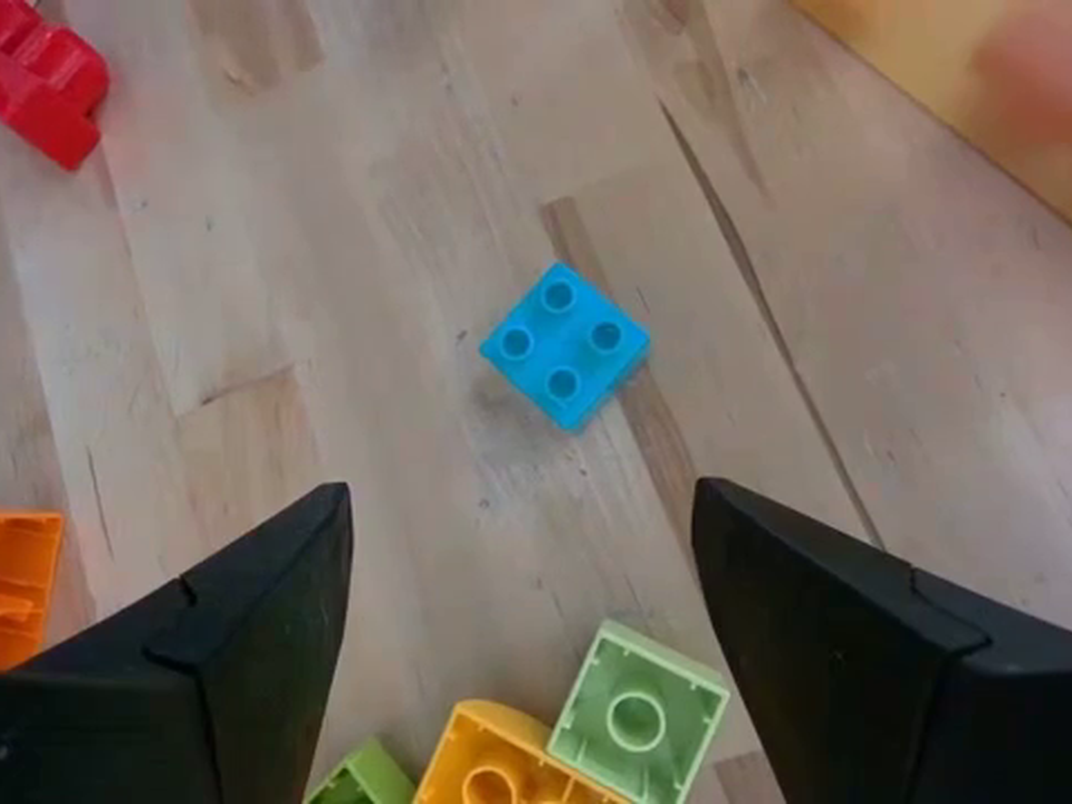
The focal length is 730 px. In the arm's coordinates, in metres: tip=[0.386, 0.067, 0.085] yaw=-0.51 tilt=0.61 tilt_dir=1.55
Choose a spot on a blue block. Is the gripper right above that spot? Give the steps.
Blue block: pixel (561, 342)
Going straight down, the gripper lands at: (614, 522)
Gap right in the image ≈ -0.009 m
Gap up in the image ≈ 0.045 m
Image right, in the arm's axes = (cos(yaw), sin(yaw)) = (cos(-0.51), sin(-0.51)) = (0.873, -0.488)
Image up, in the arm's axes = (-sin(yaw), cos(yaw)) = (0.488, 0.873)
Move = gap right * image right + gap up * image up = -0.009 * (0.873, -0.488) + 0.045 * (0.488, 0.873) = (0.014, 0.044) m
Goal = tip + move = (0.386, 0.067) + (0.014, 0.044) = (0.400, 0.111) m
Distance to move = sqrt(0.014^2 + 0.044^2) = 0.046 m
Lined up (within 0.02 m)? 0.046 >= 0.02, so no
